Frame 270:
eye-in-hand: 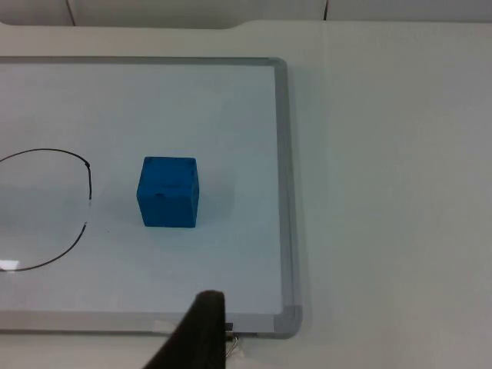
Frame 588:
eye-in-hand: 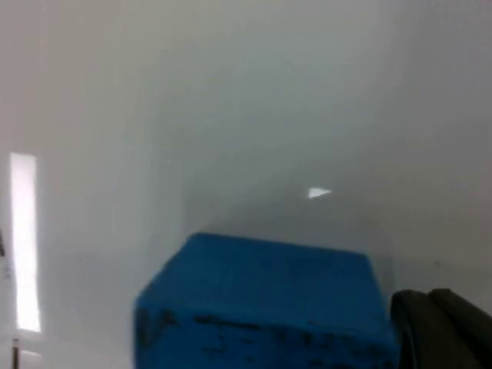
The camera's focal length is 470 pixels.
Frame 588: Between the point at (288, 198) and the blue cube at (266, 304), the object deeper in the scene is the point at (288, 198).
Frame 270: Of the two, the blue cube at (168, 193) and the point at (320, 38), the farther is the point at (320, 38).
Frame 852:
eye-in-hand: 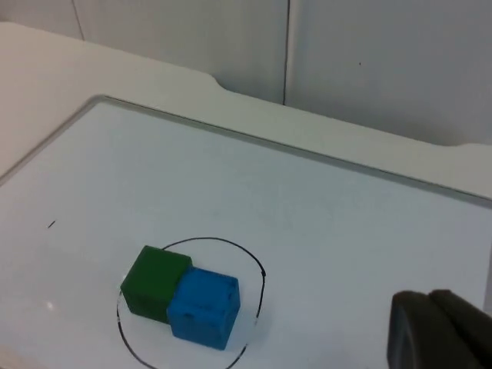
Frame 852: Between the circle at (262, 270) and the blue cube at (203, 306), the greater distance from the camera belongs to the circle.
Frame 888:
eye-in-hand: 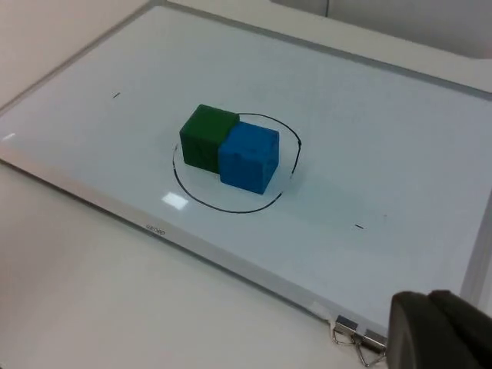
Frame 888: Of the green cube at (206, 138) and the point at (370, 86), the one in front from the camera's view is the green cube at (206, 138).
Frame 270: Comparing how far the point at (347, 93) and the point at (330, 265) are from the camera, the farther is the point at (347, 93).
